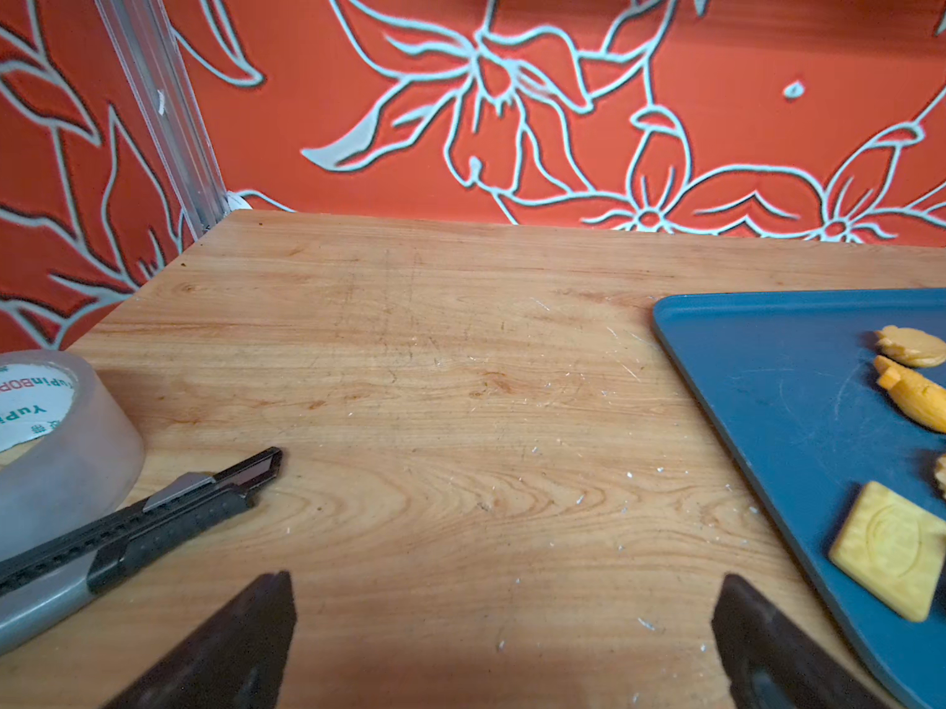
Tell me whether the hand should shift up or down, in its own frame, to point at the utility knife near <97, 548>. down
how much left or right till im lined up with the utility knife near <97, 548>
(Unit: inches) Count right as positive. -6.5
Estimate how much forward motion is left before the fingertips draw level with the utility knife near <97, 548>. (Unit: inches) 2.2
